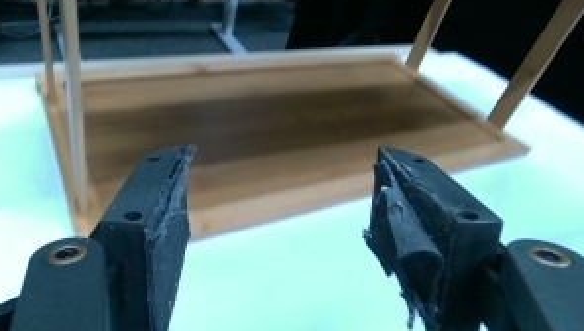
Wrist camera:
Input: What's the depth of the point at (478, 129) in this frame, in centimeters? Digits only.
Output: 51
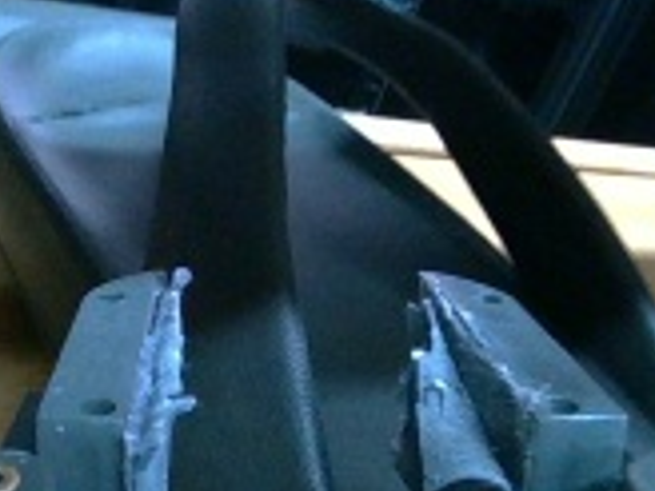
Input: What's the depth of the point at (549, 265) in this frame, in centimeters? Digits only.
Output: 19
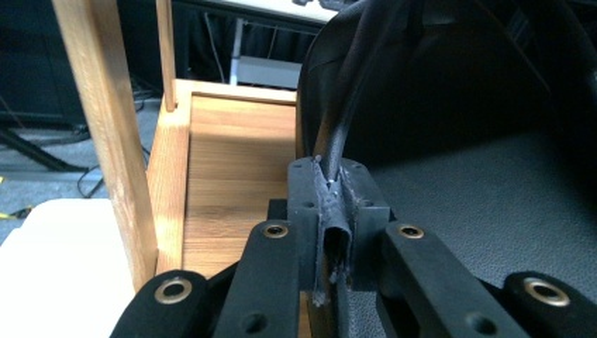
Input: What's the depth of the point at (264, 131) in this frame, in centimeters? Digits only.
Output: 22
